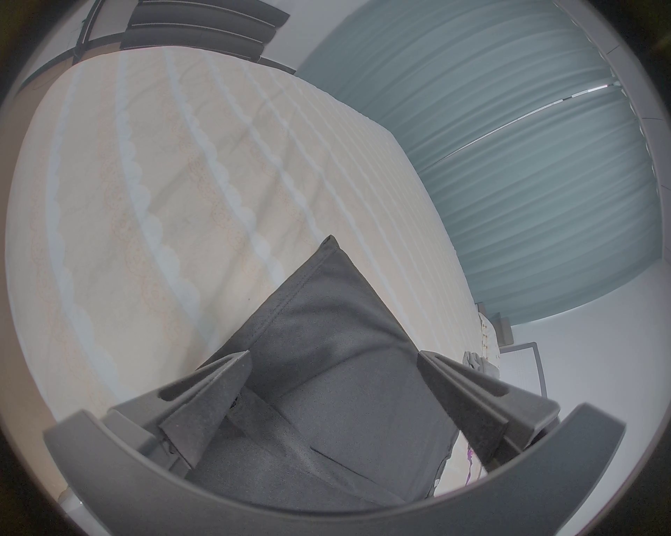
Find the distance between the point at 166,275 and the camera. Give it in millimeters. Tell me briefly. Its depth is about 99 mm.
I'd like to know the distance between the point at 351,272 and the point at 243,410. Give it in millimeters. Tell me briefly. About 181 mm, straight-line.
am i right that the point at 199,169 is further from camera than the point at 382,345 no
Which sits closer to the camera, the point at 385,361 or the point at 243,410, in this frame? Tell me briefly. That's the point at 243,410.
